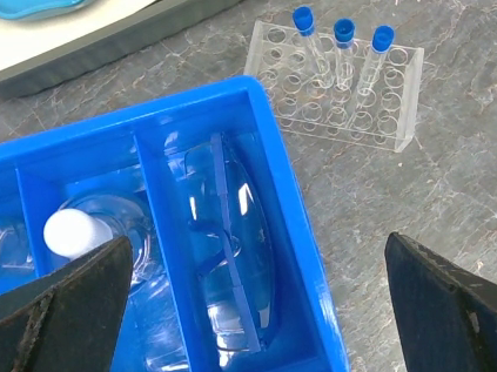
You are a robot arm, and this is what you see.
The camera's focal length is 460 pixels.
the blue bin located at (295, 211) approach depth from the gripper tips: 8.6 centimeters.
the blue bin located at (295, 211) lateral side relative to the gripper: Right.
